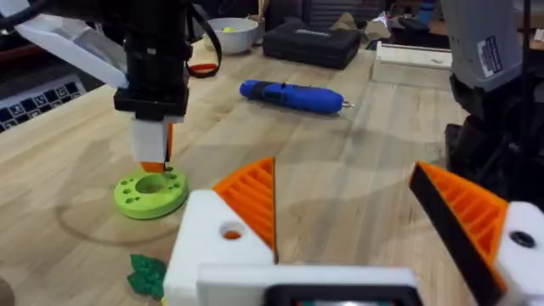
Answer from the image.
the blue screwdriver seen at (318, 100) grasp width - 4.3 cm
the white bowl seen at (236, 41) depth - 81.5 cm
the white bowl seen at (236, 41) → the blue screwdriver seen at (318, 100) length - 36.3 cm
